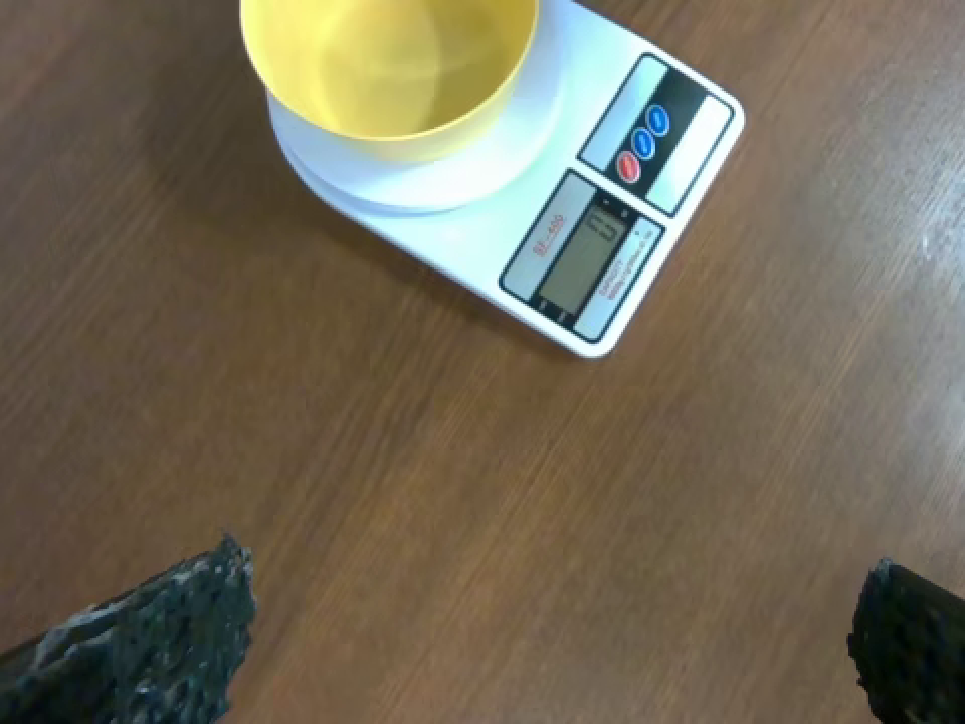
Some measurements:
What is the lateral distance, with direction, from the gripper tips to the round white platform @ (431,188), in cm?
6.0 centimeters to the left.
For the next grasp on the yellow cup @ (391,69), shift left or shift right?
Left, as far as I can tell.
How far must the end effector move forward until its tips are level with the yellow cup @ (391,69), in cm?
Approx. 25.9 centimeters.
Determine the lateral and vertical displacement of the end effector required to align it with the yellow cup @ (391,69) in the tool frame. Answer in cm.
Shift 8.0 centimeters to the left and 6.2 centimeters up.
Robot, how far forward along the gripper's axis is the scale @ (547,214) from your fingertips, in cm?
About 23.9 centimeters, forward only.
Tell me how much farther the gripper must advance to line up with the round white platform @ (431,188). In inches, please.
Roughly 9.1 inches.
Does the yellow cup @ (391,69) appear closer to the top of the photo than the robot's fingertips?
Yes.
